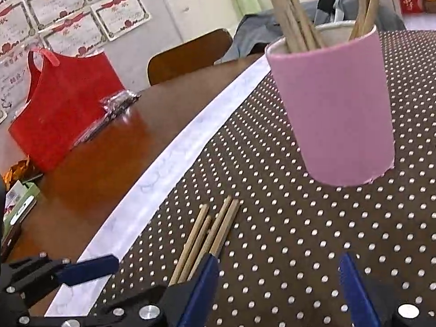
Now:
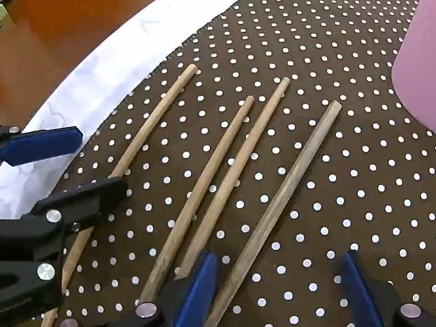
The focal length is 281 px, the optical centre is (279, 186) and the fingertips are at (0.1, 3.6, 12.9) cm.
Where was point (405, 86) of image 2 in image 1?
[313, 166]
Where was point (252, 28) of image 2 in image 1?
[209, 172]
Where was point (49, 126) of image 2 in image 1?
[91, 258]
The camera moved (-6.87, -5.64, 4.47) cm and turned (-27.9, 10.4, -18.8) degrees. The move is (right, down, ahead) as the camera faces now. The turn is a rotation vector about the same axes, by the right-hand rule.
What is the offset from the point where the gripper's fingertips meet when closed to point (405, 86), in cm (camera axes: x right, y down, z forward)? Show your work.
In image 1: (313, 166)
Lens distortion: too large to triangulate
Estimated depth ≈ 14.6 cm
Right of the camera ≈ 7.4 cm
Down from the camera ≈ -5.9 cm
From the fingertips = (right, down, depth) - fingertips = (7.4, -5.9, 14.6) - (0.1, 3.6, 12.9) = (7.3, -9.5, 1.7) cm
If I closed now, would that point be between the fingertips? no
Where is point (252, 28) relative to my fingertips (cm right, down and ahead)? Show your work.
In image 1: (209, 172)
Lens distortion: large, but it has little effect on this depth
Without the rotation = (209, 172) rotated by (27.9, -10.4, 18.8) degrees = (169, -26)
Parallax in x = 169 - 252 = -83 px
Pixels from centre = 169 - 279 = -110 px
Depth = (focal length * move right - pixels from centre * move ahead) / parallax = (281 * (-6.87) - (-110) * 4.47) / (-83) = (-1930.47 - (-491.7)) / (-83) = -1438.77 / (-83) = 17.3 cm
Right of the camera ≈ -1.9 cm
Down from the camera ≈ -11.0 cm
From the fingertips = (right, down, depth) - fingertips = (-1.9, -11.0, 17.3) - (0.1, 3.6, 12.9) = (-2.0, -14.6, 4.4) cm
If I closed now, would that point be between the fingertips? no
